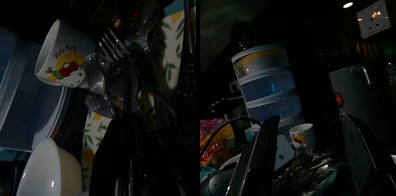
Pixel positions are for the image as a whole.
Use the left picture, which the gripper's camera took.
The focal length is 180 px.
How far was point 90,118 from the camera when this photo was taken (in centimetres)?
21.1

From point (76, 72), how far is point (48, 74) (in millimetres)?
36

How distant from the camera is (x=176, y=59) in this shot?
0.124 metres

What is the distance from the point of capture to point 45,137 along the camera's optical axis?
350 mm

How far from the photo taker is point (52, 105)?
1.131 feet

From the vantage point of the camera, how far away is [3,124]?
1.044ft

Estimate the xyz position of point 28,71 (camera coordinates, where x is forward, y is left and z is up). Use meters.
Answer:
(0.318, 0.116, 0.045)

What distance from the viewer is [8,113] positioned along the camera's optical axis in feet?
1.024

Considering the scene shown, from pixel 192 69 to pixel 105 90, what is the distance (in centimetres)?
6.8

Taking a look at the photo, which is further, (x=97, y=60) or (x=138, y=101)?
(x=97, y=60)

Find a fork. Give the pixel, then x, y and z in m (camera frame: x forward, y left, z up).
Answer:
[110,45], at (0.162, -0.012, 0.046)

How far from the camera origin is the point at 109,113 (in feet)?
0.473

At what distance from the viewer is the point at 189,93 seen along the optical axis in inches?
4.07

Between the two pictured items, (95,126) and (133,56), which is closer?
(133,56)

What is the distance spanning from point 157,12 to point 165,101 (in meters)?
0.089

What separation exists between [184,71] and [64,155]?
0.482 ft

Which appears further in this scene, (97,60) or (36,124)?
(36,124)

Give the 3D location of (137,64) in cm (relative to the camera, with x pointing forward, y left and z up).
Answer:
(13.4, -2.9, 2.5)
